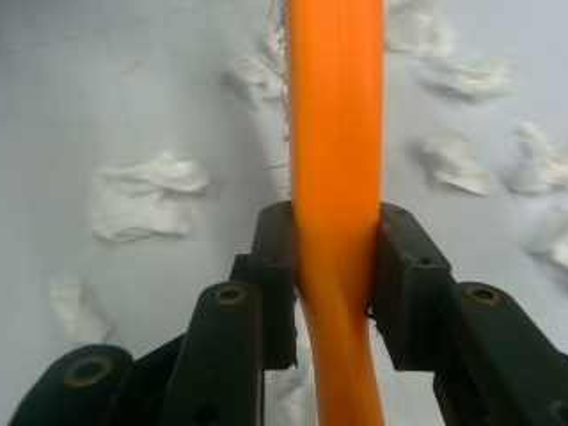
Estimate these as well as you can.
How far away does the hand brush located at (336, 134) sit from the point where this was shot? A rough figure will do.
88 mm.
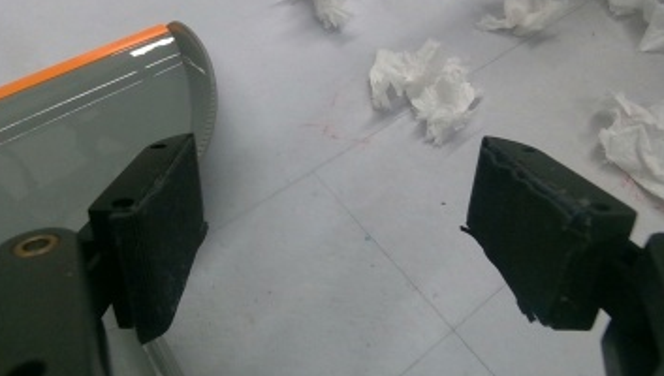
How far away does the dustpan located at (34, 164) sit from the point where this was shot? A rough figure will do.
192 mm.
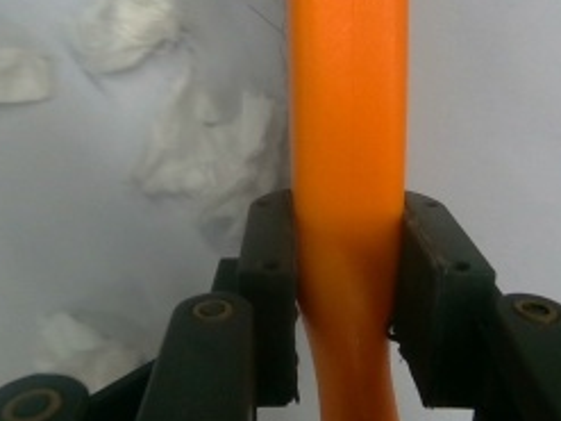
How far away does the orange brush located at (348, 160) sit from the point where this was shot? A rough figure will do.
89 mm.
